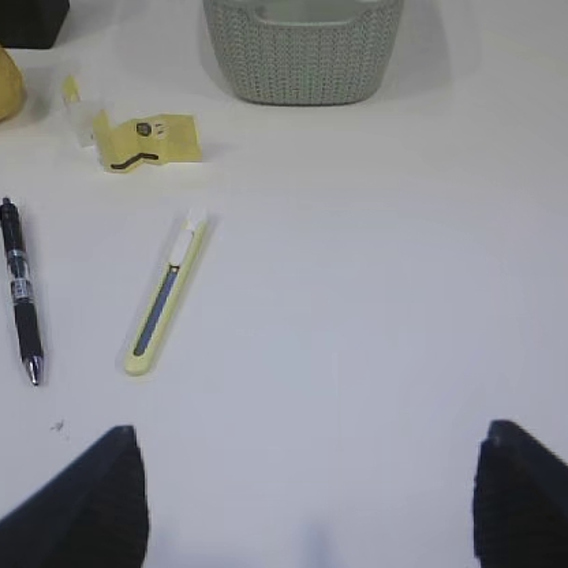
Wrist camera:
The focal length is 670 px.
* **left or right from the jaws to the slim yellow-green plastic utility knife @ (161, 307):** left
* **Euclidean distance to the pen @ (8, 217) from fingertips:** 37 centimetres
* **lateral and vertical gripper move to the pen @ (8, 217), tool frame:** left: 18 centimetres; down: 6 centimetres
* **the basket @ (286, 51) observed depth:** 48 centimetres
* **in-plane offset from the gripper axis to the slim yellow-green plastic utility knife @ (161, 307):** left: 8 centimetres; down: 9 centimetres
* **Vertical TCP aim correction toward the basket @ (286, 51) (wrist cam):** up
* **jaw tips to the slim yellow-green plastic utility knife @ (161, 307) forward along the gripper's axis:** 26 centimetres
